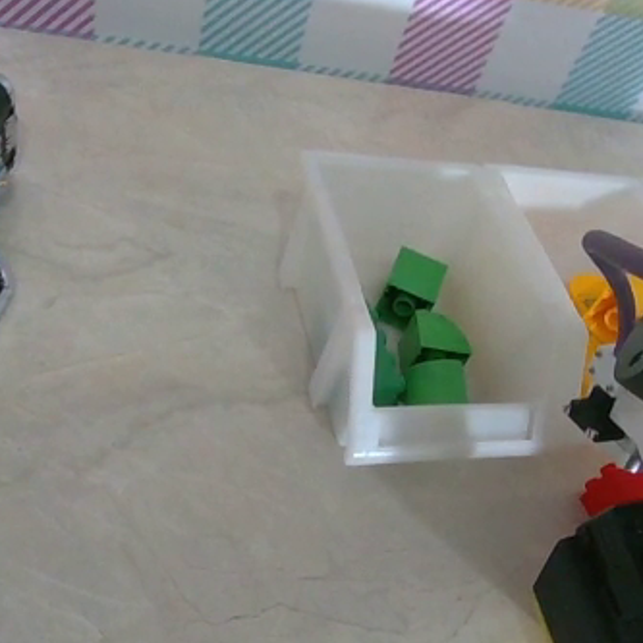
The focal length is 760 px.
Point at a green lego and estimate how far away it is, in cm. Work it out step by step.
Position in the image: (414, 284)
Endpoints: (396, 327), (425, 256)
Apparent size = sqrt((425 - 396)**2 + (327 - 256)**2) = 77 px
Physical size ~ 4.8 cm
Distance = focal length * physical size / apparent size = 760 * 4.8 / 77 = 47.4 cm
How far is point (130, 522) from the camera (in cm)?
36.1
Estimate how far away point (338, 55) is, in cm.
66.5
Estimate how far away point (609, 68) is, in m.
0.717
